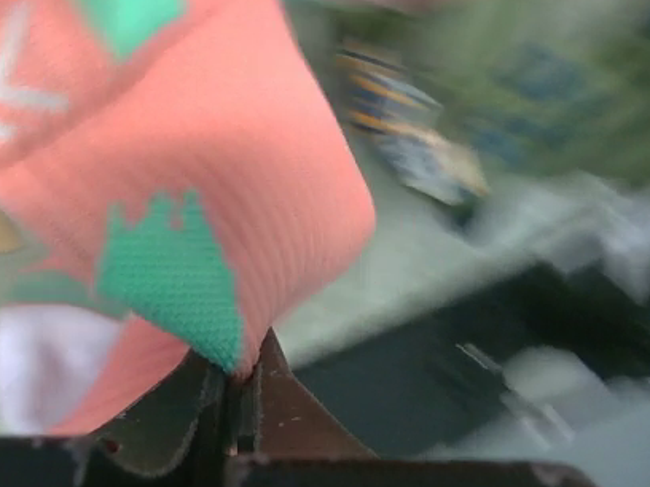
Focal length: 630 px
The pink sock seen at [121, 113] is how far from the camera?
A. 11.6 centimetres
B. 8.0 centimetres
A. 11.6 centimetres
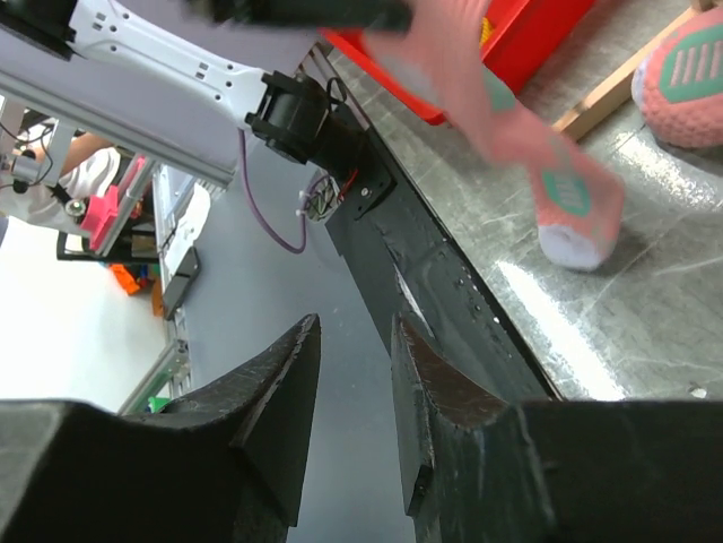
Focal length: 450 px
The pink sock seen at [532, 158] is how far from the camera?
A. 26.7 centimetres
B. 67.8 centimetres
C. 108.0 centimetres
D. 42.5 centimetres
A. 26.7 centimetres
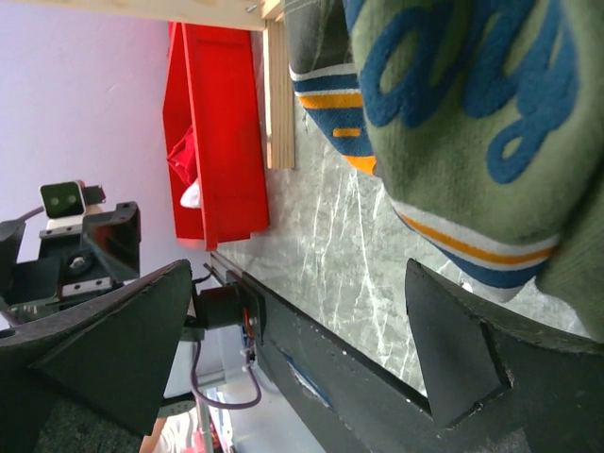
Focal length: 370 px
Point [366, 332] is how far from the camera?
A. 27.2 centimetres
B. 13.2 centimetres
A. 27.2 centimetres
